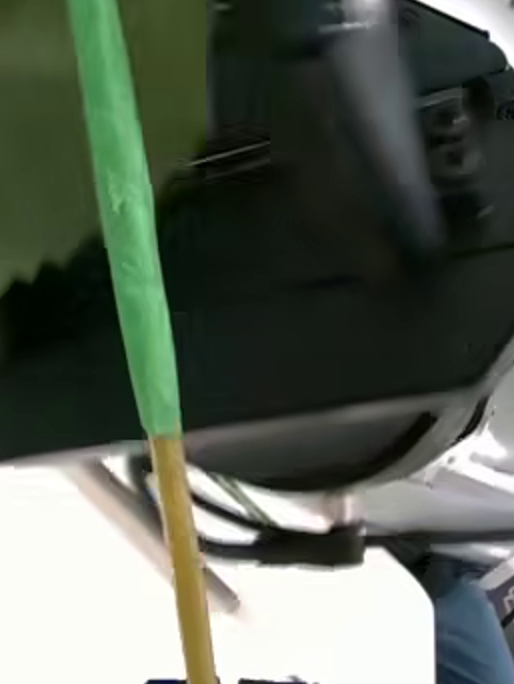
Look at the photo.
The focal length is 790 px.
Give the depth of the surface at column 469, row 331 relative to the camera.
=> about 11.5 centimeters
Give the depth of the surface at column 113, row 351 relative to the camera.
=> about 12.9 centimeters
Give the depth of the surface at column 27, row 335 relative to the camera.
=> about 13.4 centimeters
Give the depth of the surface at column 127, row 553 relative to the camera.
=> about 60.3 centimeters
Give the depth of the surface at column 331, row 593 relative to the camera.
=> about 79.6 centimeters
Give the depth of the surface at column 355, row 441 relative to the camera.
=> about 17.2 centimeters
